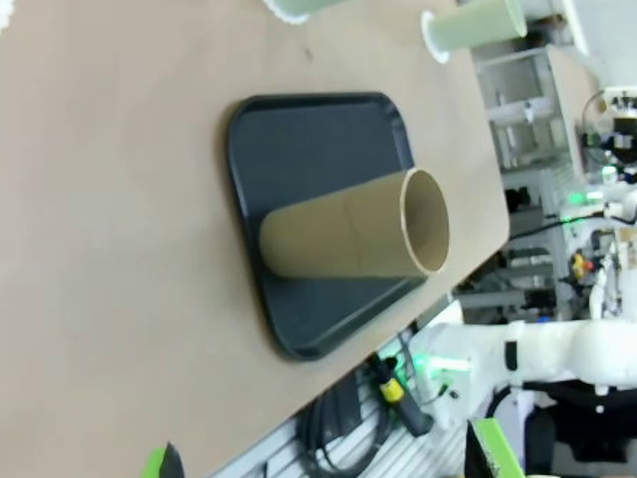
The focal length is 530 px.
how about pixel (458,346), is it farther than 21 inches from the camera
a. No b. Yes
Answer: b
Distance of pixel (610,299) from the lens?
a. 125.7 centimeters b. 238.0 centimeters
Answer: b
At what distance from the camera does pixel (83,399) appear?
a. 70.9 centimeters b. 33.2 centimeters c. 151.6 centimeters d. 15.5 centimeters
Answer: b
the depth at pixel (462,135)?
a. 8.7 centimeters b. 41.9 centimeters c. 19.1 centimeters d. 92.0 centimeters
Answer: d
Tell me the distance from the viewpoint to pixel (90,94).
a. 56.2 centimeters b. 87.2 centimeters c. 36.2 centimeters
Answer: c
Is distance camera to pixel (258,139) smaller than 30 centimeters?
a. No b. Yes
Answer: a
